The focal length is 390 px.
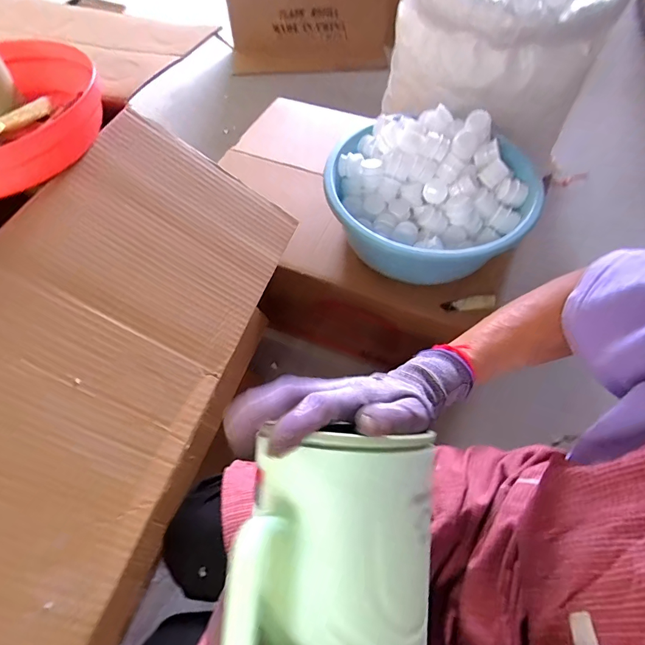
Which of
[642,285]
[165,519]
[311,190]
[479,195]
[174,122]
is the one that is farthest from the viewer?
[174,122]

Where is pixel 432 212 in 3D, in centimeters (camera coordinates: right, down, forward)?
(19.7, -19.7, 70.0)

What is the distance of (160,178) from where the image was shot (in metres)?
0.423

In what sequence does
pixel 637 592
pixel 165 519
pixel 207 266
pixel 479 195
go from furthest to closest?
pixel 479 195
pixel 165 519
pixel 207 266
pixel 637 592

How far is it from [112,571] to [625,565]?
0.351m

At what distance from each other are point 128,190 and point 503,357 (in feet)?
1.321

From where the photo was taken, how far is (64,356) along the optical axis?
33.1cm

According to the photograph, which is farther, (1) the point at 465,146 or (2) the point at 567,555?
(1) the point at 465,146

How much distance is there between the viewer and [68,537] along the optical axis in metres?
0.301

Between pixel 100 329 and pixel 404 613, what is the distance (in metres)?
0.323

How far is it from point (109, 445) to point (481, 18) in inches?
47.26

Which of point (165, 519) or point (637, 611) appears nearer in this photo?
point (637, 611)

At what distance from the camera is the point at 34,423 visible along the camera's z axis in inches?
12.16

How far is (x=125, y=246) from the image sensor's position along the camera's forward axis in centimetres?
38.2

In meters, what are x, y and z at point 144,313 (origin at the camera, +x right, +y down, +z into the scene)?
(-0.172, -0.009, 0.376)

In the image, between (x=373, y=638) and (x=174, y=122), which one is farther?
(x=174, y=122)

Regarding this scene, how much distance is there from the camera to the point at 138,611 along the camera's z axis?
0.592 metres

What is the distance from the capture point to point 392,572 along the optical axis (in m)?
0.236

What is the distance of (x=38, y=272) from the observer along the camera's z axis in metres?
0.339

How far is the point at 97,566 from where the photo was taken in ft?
0.993

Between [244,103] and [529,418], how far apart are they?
4.895 feet

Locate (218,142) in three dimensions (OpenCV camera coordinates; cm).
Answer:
(-41.4, -71.6, 154.7)

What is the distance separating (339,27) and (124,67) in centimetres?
199.4
